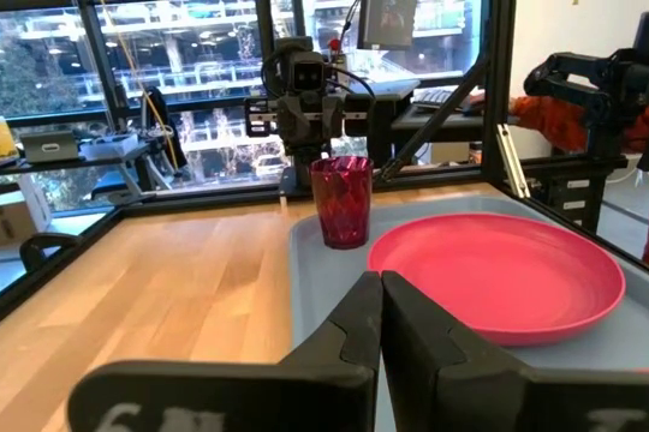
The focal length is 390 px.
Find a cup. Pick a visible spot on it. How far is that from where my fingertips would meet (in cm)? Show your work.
Where the fingertips would meet: pixel (377, 288), depth: about 11.0 cm
Cup: pixel (341, 174), depth: about 50.7 cm
Forward = object depth - fingertip depth = 50.7 - 11.0 = 39.7 cm
Right of the fingertips: about -0.9 cm
Down from the fingertips: about -7.8 cm
Straight-line distance = sqrt(forward^2 + right^2 + down^2) = sqrt(39.7^2 + (-0.9)^2 + (-7.8)^2) = 40.5 cm
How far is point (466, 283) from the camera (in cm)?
43.9
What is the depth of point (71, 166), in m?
1.63
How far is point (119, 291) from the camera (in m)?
0.49
